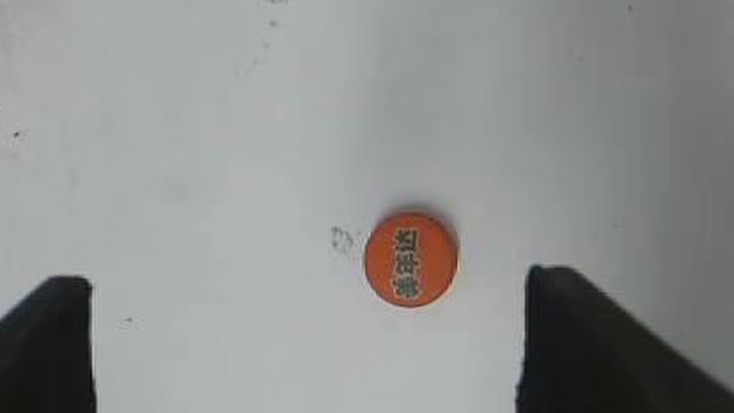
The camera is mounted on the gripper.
fingers to the orange cap how far
Measure in inches. Digits only. 6.0
